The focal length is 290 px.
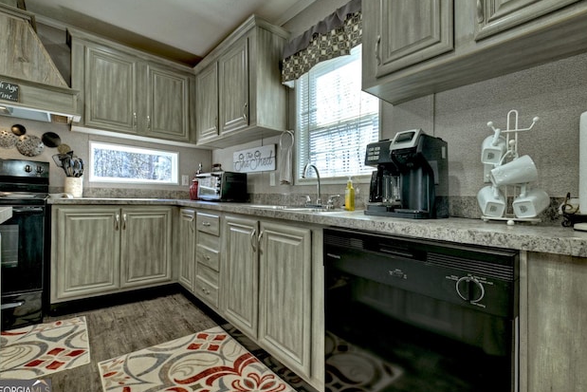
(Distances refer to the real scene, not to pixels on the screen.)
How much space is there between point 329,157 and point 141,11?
2169mm

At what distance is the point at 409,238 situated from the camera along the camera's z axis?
1.00 metres

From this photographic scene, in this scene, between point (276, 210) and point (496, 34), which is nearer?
point (496, 34)

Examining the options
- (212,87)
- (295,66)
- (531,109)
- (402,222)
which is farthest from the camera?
(212,87)

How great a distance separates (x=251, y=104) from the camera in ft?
8.15

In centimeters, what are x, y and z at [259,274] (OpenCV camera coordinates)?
(-21, 48, 176)

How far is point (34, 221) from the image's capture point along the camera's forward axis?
2260 millimetres

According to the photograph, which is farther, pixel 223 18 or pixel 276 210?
pixel 223 18

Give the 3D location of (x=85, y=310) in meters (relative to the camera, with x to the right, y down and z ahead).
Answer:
(-1.82, 1.01, 2.54)

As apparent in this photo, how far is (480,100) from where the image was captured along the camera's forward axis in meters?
1.40

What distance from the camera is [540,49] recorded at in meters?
1.12

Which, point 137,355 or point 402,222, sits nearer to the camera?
point 402,222

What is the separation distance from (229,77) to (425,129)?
1.93 m

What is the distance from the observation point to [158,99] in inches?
125

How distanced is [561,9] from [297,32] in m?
1.99

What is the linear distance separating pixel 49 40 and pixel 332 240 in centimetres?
339

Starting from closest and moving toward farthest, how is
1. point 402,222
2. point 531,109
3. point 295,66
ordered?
point 402,222
point 531,109
point 295,66

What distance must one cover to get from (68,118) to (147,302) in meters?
1.86

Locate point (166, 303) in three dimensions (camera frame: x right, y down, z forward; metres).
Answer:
(-1.19, 1.01, 2.72)

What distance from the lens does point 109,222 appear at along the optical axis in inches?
103

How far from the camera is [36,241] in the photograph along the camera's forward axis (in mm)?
2265

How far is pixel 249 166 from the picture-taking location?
300 centimetres

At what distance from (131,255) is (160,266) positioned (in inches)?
11.4
